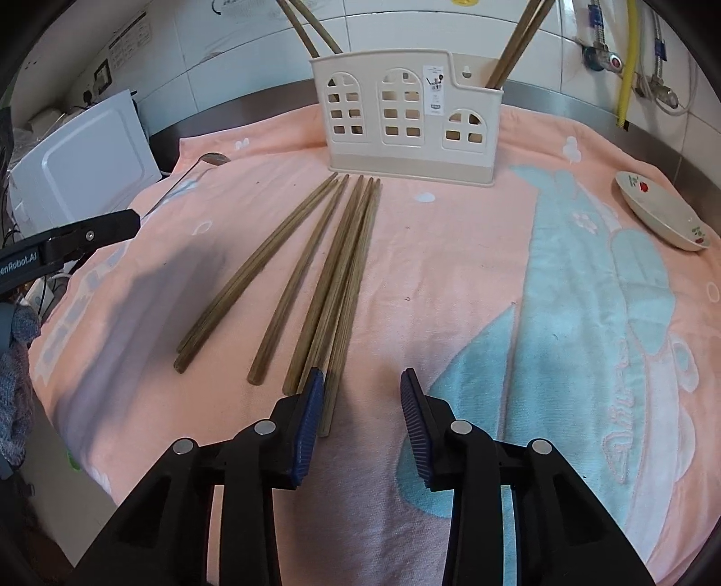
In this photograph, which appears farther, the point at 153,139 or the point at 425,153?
the point at 153,139

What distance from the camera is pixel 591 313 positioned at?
0.441ft

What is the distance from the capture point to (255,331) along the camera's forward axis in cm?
15.9

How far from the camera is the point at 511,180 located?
0.855 ft

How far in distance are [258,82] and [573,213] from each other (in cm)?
50.9

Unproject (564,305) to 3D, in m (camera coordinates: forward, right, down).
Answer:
(0.143, 0.132, 0.000)

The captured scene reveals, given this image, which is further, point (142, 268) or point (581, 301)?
point (142, 268)

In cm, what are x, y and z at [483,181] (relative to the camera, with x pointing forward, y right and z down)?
(24.7, 12.8, -12.9)

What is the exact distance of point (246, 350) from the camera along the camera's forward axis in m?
0.151

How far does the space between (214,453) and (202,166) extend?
0.478m

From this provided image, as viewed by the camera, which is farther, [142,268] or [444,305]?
[142,268]

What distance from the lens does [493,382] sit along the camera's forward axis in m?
0.122

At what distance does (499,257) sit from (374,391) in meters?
0.130

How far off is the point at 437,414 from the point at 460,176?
0.249 meters

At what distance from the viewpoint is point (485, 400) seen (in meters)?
0.117

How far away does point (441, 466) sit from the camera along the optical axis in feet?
0.199

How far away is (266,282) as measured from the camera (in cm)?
18.5
